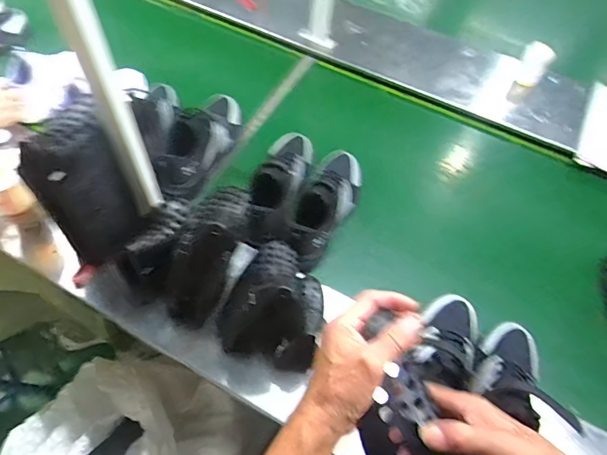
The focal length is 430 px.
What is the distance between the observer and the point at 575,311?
80.5 cm

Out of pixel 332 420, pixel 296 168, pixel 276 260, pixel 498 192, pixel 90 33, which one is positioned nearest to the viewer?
pixel 332 420

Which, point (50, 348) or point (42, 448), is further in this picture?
point (50, 348)

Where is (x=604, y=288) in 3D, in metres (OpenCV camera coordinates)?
(0.534, 0.109, 0.794)

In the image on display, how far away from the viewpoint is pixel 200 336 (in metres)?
0.708

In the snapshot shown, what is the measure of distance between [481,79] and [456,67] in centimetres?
8.0

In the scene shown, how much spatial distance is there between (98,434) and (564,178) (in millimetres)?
1151

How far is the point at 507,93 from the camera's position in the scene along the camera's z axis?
3.506ft

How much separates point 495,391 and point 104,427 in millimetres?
784

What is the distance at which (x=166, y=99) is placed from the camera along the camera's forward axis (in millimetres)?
929

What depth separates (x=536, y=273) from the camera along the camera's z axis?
866mm

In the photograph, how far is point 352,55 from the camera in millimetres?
1138

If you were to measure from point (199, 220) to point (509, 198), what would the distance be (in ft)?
2.798

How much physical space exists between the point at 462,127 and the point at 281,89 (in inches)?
17.27

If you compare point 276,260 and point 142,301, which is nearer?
point 276,260

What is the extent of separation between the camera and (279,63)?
3.683 feet

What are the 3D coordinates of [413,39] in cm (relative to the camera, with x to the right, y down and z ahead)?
(28.3, -49.0, 113.8)

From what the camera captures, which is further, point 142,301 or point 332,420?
point 142,301

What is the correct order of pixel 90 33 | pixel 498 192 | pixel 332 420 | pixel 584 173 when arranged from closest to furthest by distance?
pixel 332 420, pixel 90 33, pixel 584 173, pixel 498 192

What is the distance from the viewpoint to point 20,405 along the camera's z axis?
4.251 ft

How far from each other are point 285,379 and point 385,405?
31.8cm

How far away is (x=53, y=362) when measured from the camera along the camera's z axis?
130.8 cm

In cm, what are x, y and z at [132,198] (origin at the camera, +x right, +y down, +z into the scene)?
(-27.0, -4.6, 67.0)
